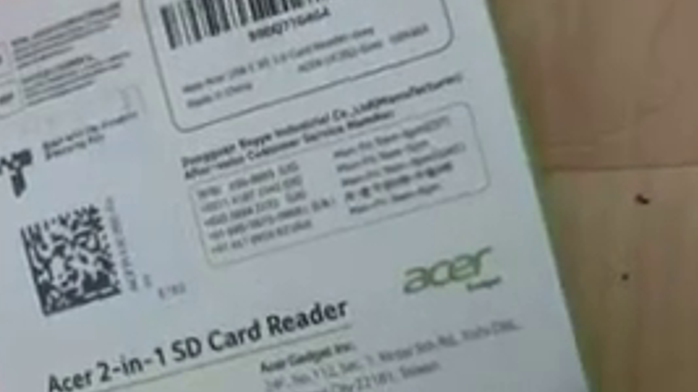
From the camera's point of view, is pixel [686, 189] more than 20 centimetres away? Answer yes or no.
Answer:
No
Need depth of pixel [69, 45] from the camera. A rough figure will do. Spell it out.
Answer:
Thirteen centimetres
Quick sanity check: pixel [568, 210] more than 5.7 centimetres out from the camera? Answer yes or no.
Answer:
Yes
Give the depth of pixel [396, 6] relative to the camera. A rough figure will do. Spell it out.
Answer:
Twelve centimetres
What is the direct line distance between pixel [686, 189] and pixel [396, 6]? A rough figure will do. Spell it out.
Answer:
Five centimetres
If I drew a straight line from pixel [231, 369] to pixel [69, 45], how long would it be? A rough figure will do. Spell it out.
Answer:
Five centimetres
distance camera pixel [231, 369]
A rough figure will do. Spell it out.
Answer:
Twelve centimetres
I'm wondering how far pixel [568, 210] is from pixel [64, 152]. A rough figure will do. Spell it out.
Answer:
Seven centimetres
